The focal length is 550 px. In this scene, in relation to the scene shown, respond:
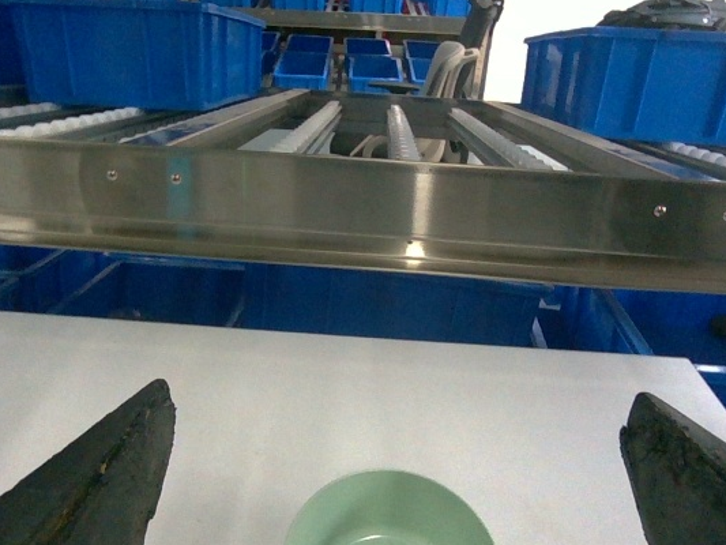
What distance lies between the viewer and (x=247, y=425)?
43.4 centimetres

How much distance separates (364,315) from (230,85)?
53.7 centimetres

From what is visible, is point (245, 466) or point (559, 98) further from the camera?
point (559, 98)

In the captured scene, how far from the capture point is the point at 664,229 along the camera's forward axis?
49.4 centimetres

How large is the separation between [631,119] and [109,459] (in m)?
1.001

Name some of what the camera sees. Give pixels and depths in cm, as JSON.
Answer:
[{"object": "white tabletop", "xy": [315, 391], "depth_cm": 47.5}, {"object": "green bowl", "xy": [391, 540], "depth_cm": 34.6}]

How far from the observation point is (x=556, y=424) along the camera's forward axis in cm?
46.3

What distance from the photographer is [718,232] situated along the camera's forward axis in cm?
49.3

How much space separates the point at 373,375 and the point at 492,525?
172 millimetres

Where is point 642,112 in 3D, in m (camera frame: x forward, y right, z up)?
(0.903, 0.459, 0.263)

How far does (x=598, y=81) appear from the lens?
2.899ft

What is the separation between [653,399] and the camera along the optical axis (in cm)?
9.5

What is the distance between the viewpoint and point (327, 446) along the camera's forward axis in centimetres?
42.1

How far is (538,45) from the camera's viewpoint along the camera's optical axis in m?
1.099

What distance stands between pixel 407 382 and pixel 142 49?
2.407ft

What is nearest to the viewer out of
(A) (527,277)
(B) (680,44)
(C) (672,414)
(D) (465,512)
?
(C) (672,414)

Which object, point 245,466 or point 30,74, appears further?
point 30,74

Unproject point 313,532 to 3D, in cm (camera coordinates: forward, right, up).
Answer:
(31.1, -2.8, -15.0)
